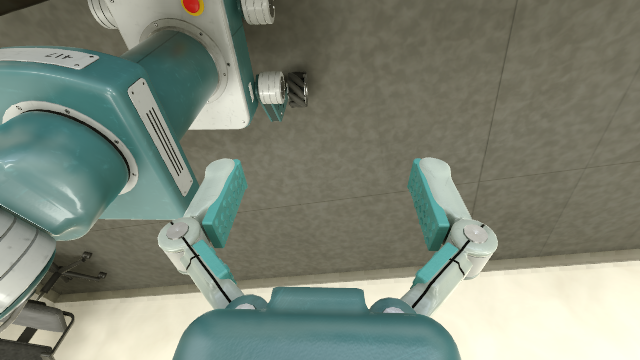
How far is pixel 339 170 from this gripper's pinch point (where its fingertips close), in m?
1.39

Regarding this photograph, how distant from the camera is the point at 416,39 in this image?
1.05 metres

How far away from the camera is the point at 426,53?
3.552 feet

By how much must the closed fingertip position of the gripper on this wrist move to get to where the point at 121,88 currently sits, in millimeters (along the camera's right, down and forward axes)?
(-244, -108, 222)

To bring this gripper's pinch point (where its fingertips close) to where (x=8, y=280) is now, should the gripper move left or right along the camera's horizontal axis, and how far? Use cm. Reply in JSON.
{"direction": "left", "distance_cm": 29.4}

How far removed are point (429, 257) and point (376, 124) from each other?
48.48 inches

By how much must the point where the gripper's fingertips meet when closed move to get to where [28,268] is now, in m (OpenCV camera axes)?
(-0.289, 0.091, 0.157)

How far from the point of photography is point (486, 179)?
151.1 centimetres

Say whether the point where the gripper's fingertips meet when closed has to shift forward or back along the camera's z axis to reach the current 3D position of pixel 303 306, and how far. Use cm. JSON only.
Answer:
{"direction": "back", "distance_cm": 5.8}

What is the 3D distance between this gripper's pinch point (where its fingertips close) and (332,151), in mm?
1312

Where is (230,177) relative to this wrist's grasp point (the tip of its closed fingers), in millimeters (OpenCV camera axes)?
(-37, 3, -12)

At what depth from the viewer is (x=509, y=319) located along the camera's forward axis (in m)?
1.76

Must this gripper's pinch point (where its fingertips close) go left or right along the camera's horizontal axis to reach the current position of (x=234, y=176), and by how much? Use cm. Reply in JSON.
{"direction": "left", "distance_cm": 3.6}

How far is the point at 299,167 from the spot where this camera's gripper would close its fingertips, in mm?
1391

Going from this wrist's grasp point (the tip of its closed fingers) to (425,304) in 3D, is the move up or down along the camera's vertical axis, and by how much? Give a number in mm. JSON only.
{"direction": "down", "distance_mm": 36}

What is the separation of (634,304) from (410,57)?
2.03 metres

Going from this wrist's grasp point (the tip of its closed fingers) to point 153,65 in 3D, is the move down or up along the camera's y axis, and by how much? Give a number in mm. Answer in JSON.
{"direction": "up", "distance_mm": 199}

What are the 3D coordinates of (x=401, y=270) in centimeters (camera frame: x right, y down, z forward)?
(62.0, 68.9, 214.1)

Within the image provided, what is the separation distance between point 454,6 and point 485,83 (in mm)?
346

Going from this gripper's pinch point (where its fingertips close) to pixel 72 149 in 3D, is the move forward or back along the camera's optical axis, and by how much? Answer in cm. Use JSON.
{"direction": "forward", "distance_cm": 21.3}
